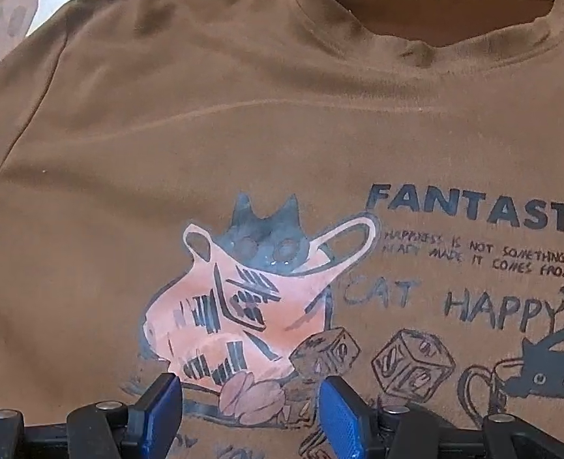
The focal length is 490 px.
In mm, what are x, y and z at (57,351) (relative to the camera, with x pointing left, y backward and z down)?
(117, -225, 62)

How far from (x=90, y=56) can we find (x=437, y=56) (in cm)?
23.4

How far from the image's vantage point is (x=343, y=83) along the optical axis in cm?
26.6

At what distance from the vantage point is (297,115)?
0.861 feet

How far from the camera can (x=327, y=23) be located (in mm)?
278

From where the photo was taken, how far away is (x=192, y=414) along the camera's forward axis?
19.4 cm

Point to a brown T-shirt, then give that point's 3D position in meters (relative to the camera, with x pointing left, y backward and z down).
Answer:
(264, 141), at (0.009, -0.259, -0.048)

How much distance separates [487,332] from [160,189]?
183mm

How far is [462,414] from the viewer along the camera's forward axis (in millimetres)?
166

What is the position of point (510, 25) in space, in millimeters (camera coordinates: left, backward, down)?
(-145, -262, -132)

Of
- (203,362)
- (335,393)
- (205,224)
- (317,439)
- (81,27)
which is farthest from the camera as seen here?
(81,27)

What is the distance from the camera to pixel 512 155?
0.22 meters

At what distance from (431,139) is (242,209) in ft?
0.34

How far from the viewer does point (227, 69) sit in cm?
29.2

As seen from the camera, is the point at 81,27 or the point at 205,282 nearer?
the point at 205,282

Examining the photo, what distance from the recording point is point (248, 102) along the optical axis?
276mm

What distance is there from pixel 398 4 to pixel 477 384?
0.24 metres
